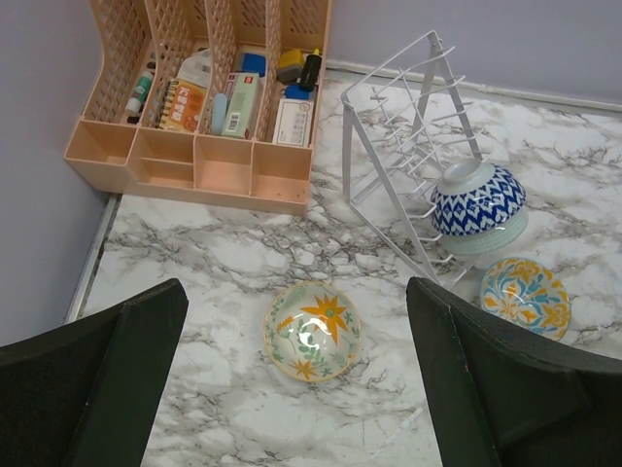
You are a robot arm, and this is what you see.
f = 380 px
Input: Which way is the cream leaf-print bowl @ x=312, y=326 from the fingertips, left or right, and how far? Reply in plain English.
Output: From here, 0.6 centimeters right.
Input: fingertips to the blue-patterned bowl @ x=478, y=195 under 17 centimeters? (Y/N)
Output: N
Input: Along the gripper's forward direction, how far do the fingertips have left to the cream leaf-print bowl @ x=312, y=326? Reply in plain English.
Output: About 15.7 centimeters.
